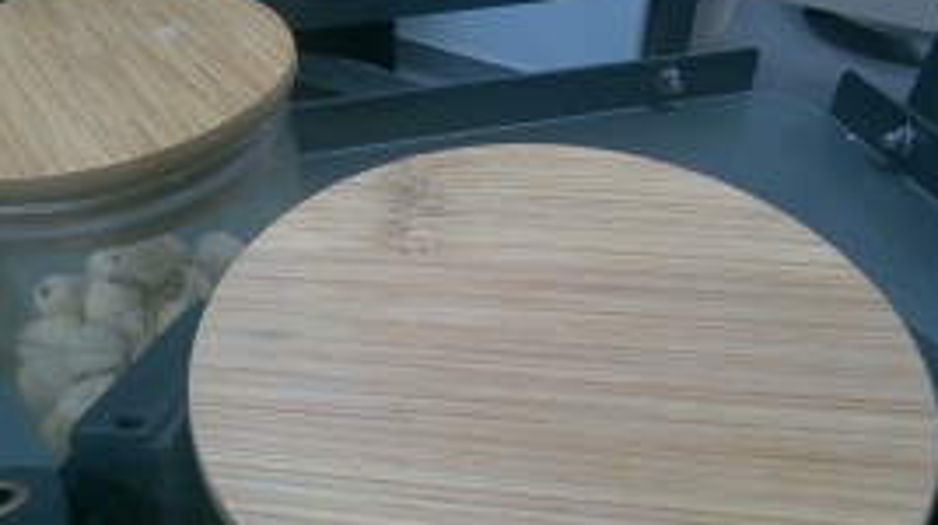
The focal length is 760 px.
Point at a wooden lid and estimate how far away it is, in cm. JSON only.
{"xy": [565, 411], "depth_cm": 6.7}
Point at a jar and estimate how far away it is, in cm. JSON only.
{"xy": [68, 131], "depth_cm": 9.5}
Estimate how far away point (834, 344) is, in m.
0.073
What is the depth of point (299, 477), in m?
0.063
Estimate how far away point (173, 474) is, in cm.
7.0
